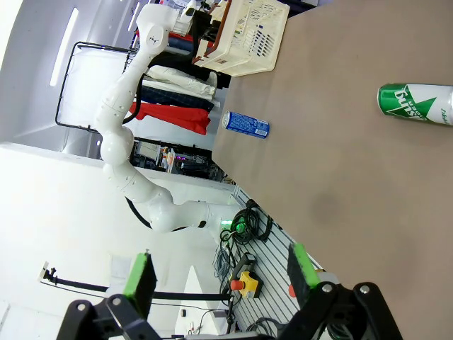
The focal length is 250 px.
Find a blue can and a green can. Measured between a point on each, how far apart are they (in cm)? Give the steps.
Blue can: at (247, 124), depth ≈ 70.6 cm
Green can: at (414, 103), depth ≈ 26.5 cm
Difference across the image ≈ 19.8 cm
Depth difference = 70.6 - 26.5 = 44.1 cm
Total distance = sqrt(difference across the image^2 + depth difference^2) = sqrt(19.8^2 + 44.1^2) = 48.3 cm
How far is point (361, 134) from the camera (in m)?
0.412
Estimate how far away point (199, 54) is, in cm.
98.8
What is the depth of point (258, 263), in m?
0.910
